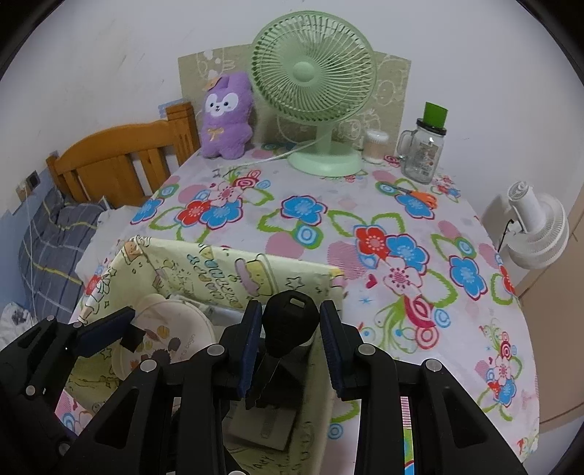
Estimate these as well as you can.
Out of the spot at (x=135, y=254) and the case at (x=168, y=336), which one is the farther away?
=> the spot at (x=135, y=254)
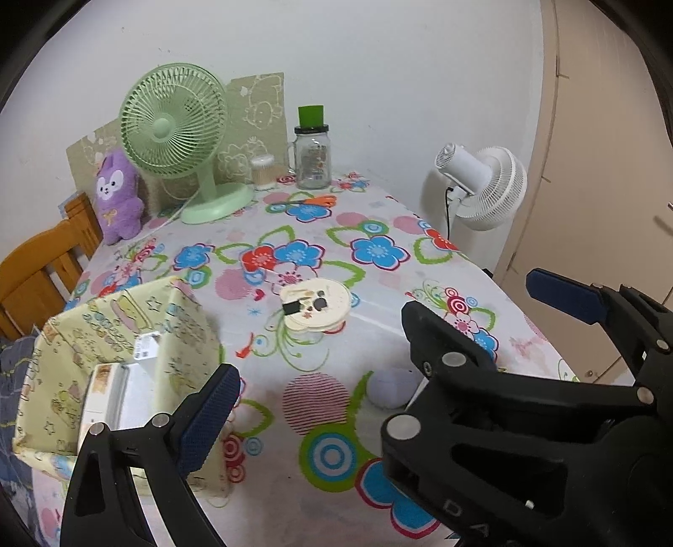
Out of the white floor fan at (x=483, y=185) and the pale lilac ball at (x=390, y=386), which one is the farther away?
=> the white floor fan
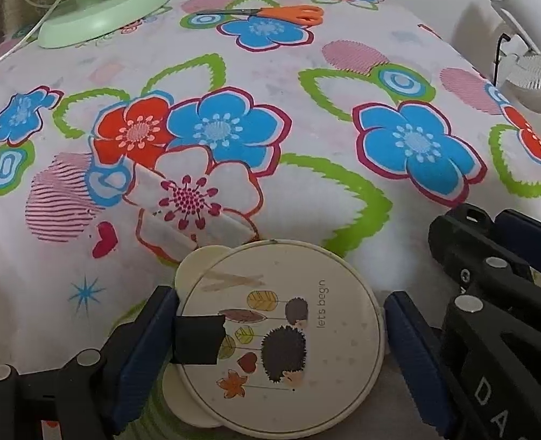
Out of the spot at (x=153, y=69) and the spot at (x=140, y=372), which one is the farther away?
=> the spot at (x=153, y=69)
